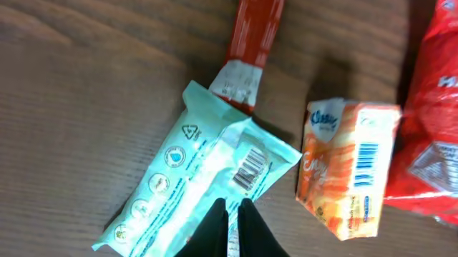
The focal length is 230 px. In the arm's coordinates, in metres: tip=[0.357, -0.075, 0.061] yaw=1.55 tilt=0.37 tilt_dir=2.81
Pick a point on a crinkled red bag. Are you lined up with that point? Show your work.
Crinkled red bag: at (433, 122)
Spot straight below the gripper: (220, 176)
Offset right in the image: about 0.127 m
Offset up in the image: about 0.034 m
Image right, in the arm's axes = (cos(yaw), sin(yaw)) = (cos(1.55), sin(1.55)) = (0.021, 1.000)
Image up, in the arm's axes = (-sin(yaw), cos(yaw)) = (-1.000, 0.021)
Move = offset right * image right + offset up * image up = 0.127 * (0.021, 1.000) + 0.034 * (-1.000, 0.021) = (-0.031, 0.128) m
New position = tip + move = (0.357, -0.075) + (-0.031, 0.128) = (0.326, 0.053) m
Distance to move = sqrt((-0.031)^2 + 0.128^2) = 0.132 m
Lined up (within 0.02 m)? 0.132 >= 0.02, so no
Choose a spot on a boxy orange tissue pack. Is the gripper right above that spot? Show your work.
Boxy orange tissue pack: at (349, 165)
Spot straight below the gripper: (220, 176)
Offset right in the image: about 0.066 m
Offset up in the image: about 0.012 m
Image right, in the arm's axes = (cos(yaw), sin(yaw)) = (cos(1.55), sin(1.55)) = (0.021, 1.000)
Image up, in the arm's axes = (-sin(yaw), cos(yaw)) = (-1.000, 0.021)
Move = offset right * image right + offset up * image up = 0.066 * (0.021, 1.000) + 0.012 * (-1.000, 0.021) = (-0.011, 0.066) m
New position = tip + move = (0.357, -0.075) + (-0.011, 0.066) = (0.346, -0.009) m
Distance to move = sqrt((-0.011)^2 + 0.066^2) = 0.067 m
Lined up (within 0.02 m)? 0.067 >= 0.02, so no
